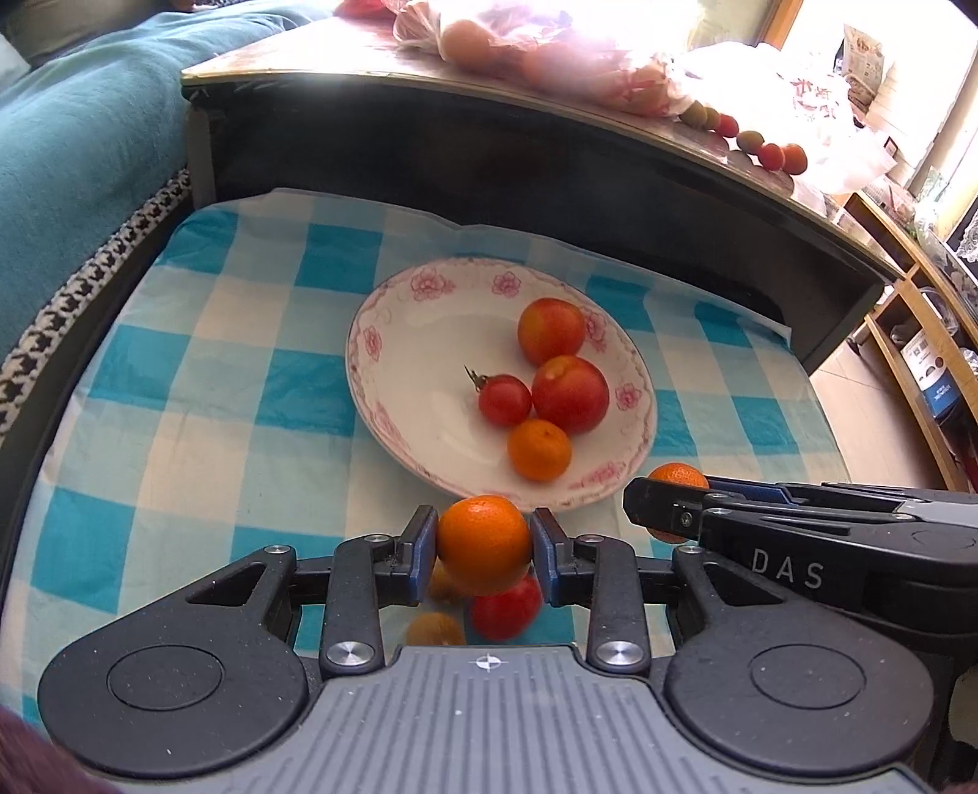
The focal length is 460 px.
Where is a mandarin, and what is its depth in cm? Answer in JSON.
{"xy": [482, 543], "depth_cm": 13.1}
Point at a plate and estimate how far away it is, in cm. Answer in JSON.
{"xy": [391, 341], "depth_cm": 26.7}
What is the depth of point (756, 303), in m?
0.384
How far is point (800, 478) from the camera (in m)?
0.300
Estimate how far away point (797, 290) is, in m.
0.368
